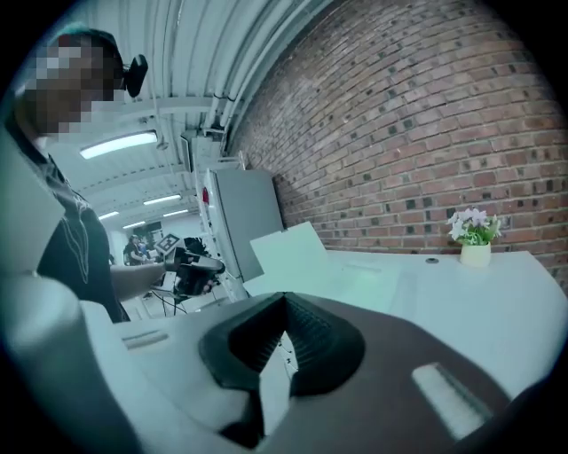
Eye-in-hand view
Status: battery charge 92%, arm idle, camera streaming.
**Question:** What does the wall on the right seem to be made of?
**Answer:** Reddish-brown bricks.

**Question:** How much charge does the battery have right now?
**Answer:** The battery is at 92%.

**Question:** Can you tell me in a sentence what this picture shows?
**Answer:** A fisheye view from a gripper shows a pale table beside a brick wall, with a person in dark clothing standing on the left and holding a device.

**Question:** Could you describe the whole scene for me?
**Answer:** This looks like a workspace with a white ceiling, bright strip lights and a long wall along the right. A pale table holds a small pot of flowers, and a person in a dark top and a cap stands to the left with a dark device in hand. More people can be seen farther back in the room.

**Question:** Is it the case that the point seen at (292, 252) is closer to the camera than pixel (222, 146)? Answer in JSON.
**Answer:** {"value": true}

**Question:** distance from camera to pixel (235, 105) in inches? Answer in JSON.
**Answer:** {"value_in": 49.7}

